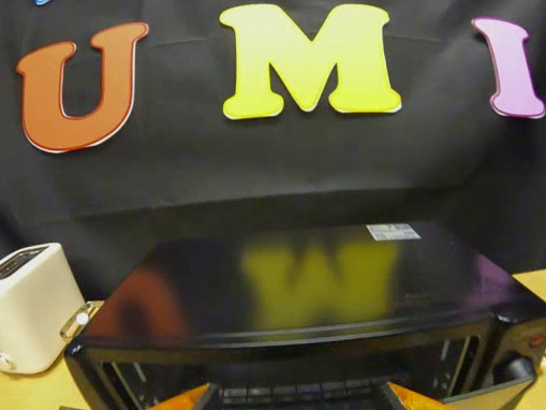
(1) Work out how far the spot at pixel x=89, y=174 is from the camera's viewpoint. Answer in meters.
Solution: 0.592 m.
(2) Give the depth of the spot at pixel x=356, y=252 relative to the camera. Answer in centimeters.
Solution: 25.5 cm.
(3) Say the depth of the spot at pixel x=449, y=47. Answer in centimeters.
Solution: 58.2 cm.
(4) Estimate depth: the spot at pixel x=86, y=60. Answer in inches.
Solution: 22.1 in.
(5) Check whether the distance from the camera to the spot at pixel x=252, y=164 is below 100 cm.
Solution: Yes.
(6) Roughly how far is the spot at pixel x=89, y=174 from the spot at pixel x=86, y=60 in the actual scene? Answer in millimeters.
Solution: 270 mm.
